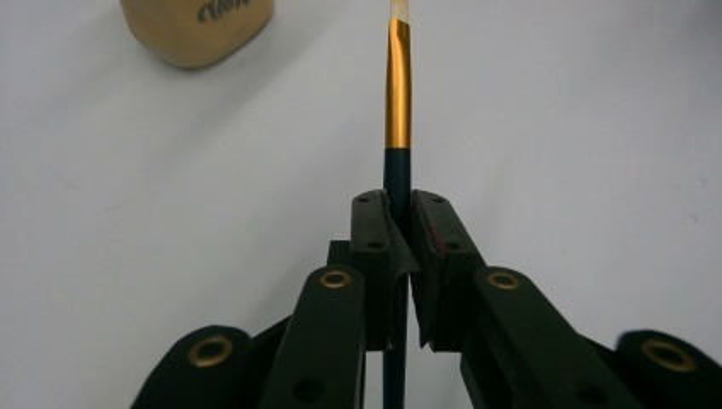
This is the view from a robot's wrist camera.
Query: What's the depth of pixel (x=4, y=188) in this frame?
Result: 190 mm.
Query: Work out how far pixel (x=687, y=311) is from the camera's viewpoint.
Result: 156 mm.
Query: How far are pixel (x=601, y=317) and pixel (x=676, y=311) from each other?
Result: 32 mm.
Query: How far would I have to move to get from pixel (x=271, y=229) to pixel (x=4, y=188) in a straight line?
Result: 144 mm.
